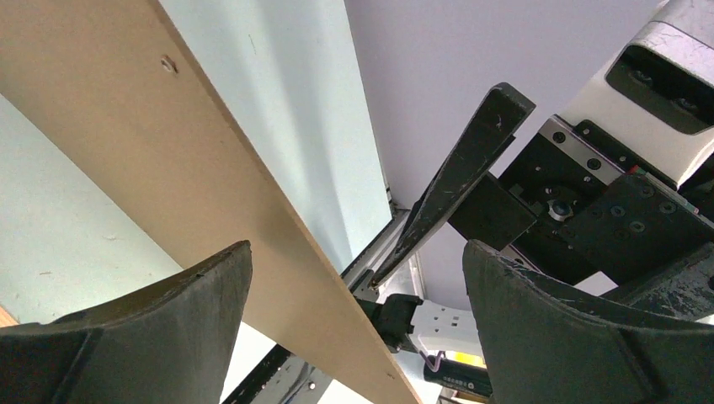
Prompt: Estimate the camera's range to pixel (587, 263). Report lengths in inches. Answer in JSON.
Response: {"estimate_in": 8.0}

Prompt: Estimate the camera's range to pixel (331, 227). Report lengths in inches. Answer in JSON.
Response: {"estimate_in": 24.4}

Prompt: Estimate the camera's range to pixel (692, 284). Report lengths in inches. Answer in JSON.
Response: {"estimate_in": 5.7}

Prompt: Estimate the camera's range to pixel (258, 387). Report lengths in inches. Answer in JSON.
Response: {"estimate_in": 19.3}

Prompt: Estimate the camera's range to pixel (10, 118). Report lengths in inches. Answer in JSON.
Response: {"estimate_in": 10.8}

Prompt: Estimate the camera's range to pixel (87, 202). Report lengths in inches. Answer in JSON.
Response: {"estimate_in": 12.5}

